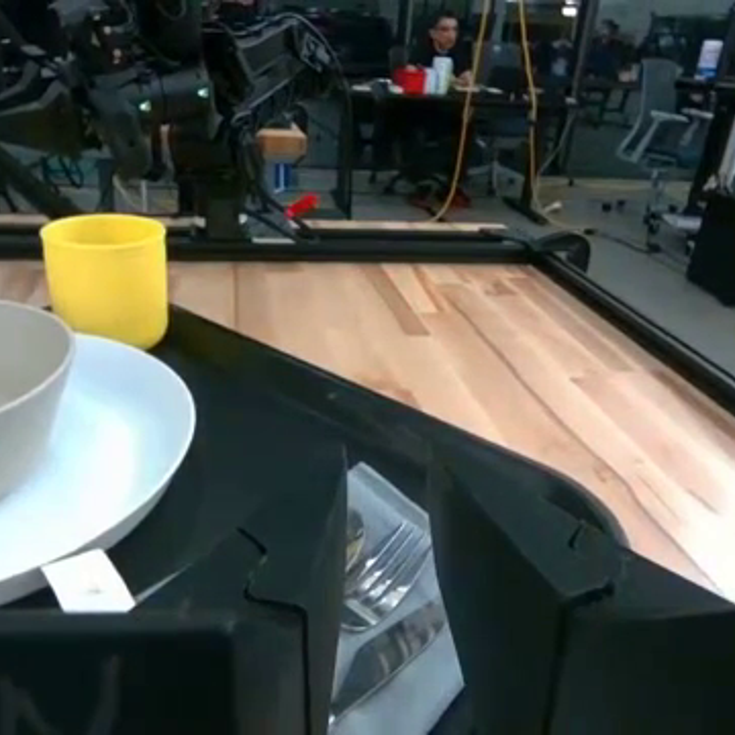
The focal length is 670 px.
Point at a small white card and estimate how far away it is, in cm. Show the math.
Position in the image: (88, 589)
Edges: (60, 602), (116, 572)
Apparent span = sqrt((116 - 60)^2 + (602 - 572)^2) = 64 px
Actual span: about 2.4 cm
Distance = focal length * actual span / apparent span = 670 * 2.4 / 64 = 25.1 cm
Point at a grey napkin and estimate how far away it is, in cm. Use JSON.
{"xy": [425, 695], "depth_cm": 24.5}
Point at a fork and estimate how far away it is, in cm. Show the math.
Position in the image: (378, 582)
Edges: (364, 562), (403, 598)
Apparent span = sqrt((403 - 364)^2 + (598 - 562)^2) = 53 px
Actual span: about 2.5 cm
Distance = focal length * actual span / apparent span = 670 * 2.5 / 53 = 31.6 cm
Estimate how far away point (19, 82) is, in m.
0.615
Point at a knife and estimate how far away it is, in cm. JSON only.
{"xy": [403, 642], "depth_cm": 26.7}
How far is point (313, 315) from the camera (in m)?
0.604
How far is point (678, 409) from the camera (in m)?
0.482
